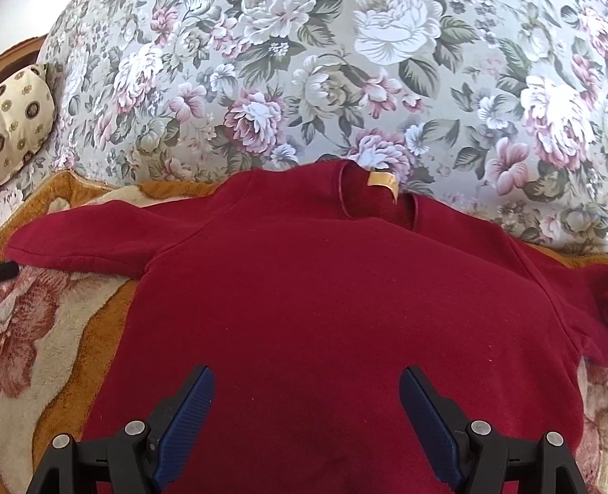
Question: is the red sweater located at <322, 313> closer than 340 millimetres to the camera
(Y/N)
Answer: Y

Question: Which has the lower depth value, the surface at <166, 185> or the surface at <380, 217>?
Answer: the surface at <380, 217>

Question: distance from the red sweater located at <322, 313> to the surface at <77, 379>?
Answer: 206 millimetres

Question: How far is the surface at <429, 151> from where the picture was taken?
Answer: 280 millimetres

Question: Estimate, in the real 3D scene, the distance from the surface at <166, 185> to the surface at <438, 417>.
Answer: 412 millimetres

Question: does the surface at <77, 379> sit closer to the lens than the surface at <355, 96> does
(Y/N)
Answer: Y

